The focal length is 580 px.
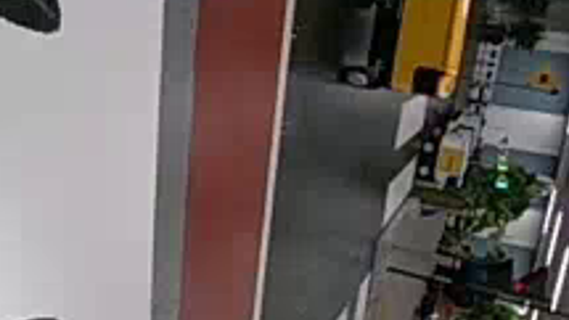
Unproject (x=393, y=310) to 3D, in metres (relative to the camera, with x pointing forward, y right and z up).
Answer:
(8.487, 1.615, -2.256)

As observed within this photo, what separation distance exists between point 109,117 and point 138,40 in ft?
0.231

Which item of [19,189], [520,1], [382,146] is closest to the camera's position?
[19,189]

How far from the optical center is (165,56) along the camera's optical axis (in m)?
2.047

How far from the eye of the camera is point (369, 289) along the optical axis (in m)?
6.647

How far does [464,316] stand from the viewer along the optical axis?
42.293 ft

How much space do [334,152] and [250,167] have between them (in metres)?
1.569

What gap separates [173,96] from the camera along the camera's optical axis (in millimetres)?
2145

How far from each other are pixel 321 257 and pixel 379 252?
92.09 inches

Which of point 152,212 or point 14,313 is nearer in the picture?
point 14,313

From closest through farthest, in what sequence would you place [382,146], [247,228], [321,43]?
[247,228] → [321,43] → [382,146]

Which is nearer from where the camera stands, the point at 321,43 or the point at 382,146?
the point at 321,43

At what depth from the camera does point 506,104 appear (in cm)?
1445.1

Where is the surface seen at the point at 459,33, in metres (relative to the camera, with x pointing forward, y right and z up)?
(3.808, 1.155, 0.839)

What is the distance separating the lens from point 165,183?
220.1cm

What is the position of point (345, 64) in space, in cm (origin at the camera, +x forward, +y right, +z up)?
(421.3, 44.4, 69.3)

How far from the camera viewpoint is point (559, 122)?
14.038m

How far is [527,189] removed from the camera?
9586 mm

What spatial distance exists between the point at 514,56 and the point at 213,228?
43.999ft

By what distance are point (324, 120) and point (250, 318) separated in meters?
1.446

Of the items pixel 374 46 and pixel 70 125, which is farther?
pixel 374 46

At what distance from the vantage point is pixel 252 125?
9.430 ft

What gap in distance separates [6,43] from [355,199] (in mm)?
5065
